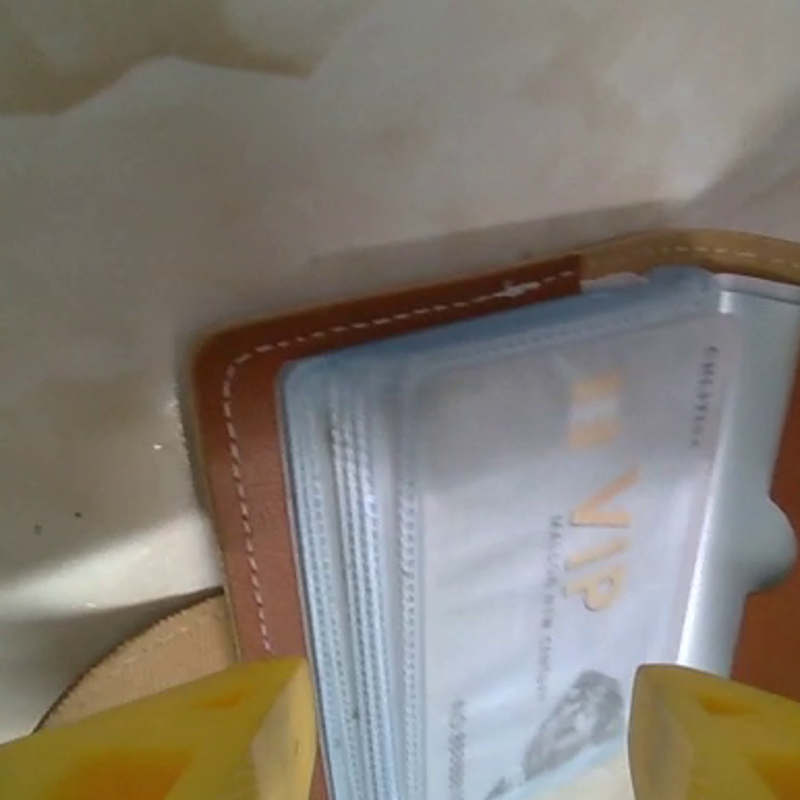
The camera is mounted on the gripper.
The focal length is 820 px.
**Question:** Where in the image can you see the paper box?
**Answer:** no paper box in this image

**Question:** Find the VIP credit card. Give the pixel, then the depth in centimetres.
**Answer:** column 544, row 523, 12.3 centimetres

